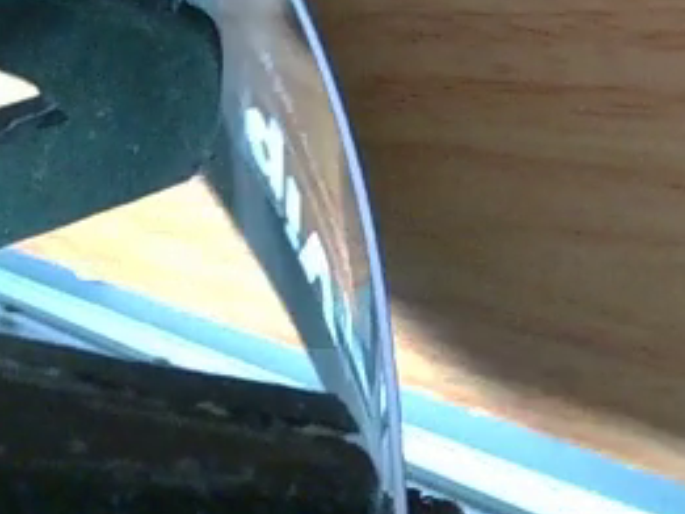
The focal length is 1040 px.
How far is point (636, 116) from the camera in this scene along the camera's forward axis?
0.088 meters

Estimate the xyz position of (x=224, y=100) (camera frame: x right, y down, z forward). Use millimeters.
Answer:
(-12, -17, 109)

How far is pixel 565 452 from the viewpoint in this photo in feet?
0.441

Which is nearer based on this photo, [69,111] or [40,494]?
[40,494]

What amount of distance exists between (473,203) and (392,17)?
2.1 cm

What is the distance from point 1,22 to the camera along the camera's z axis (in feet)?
0.294

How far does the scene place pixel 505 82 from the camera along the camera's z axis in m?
0.096

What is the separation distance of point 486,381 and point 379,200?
24 mm

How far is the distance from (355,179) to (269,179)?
0.055ft

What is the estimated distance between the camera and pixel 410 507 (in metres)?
0.090

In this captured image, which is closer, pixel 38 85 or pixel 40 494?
pixel 40 494

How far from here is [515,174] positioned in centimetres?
10.1

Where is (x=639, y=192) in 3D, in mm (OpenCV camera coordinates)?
(27, -6, 92)

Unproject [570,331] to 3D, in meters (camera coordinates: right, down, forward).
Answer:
(0.023, 0.008, 0.106)

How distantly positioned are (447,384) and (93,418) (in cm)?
8.4

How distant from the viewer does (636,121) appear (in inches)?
3.47

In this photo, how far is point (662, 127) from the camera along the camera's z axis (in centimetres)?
8.7

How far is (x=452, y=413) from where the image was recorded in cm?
14.5

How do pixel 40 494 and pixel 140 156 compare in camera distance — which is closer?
pixel 40 494

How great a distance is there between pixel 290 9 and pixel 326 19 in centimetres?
1.7

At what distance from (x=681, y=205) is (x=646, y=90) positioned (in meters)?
0.011
